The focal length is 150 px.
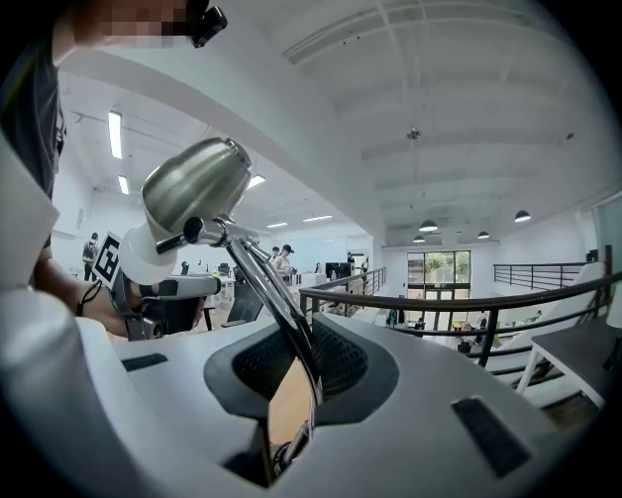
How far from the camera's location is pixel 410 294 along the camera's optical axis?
269.04 inches

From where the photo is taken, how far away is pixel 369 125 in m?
2.219

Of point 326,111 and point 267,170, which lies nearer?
point 326,111

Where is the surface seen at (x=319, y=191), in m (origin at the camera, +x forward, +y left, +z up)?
(1.893, -0.112, 0.759)

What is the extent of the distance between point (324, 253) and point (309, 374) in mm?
6214

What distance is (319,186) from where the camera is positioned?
175.3 cm

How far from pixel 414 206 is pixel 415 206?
48 mm

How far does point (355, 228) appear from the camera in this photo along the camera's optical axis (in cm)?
601.9

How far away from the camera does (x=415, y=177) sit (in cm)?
360.5

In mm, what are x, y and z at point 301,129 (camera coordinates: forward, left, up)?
(1290, 94, 1238)

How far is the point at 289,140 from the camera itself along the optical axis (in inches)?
45.33

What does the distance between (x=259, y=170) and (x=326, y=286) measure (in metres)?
3.621

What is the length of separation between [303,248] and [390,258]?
4406 millimetres

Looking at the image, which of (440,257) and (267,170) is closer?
(267,170)

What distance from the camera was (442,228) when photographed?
5.387 m

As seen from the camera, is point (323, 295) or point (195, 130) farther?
point (195, 130)

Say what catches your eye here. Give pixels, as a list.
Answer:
- thin metal stem (275, 296)
- shade (196, 183)

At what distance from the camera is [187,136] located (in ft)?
6.191
